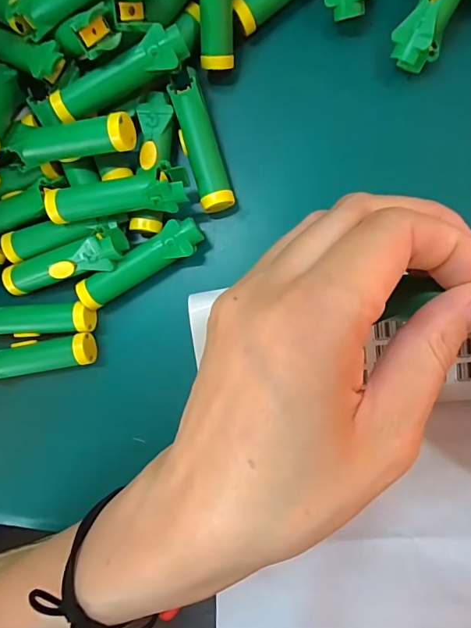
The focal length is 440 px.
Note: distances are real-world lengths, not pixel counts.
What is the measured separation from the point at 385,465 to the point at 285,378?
42 mm

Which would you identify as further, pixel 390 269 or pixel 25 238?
pixel 25 238

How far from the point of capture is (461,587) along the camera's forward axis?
0.799 feet

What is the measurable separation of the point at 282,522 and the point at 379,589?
0.19m

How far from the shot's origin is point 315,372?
109 mm

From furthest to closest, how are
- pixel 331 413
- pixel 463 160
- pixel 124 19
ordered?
pixel 463 160
pixel 124 19
pixel 331 413

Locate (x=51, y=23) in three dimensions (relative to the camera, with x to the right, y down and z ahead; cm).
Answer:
(-10.1, -15.9, 24.1)

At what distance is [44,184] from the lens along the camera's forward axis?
0.26 meters

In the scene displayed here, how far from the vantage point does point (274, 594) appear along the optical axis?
10.21 inches

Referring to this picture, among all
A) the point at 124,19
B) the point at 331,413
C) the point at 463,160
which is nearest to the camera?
the point at 331,413

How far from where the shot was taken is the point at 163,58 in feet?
0.78

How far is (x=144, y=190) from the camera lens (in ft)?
0.78

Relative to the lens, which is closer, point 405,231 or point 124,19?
point 405,231

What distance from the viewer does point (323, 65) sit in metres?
0.27

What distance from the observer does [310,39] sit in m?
0.26

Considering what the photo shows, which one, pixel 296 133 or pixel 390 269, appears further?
pixel 296 133

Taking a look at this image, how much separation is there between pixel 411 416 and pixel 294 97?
0.719 feet

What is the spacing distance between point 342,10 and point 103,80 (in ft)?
0.45

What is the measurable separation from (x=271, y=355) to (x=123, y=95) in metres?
0.20

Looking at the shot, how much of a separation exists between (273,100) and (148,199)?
106 millimetres

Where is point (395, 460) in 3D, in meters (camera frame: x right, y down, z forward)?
(0.045, 0.041, 0.125)

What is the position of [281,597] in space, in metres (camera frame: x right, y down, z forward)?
(0.027, 0.166, 0.259)

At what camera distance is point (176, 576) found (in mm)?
137
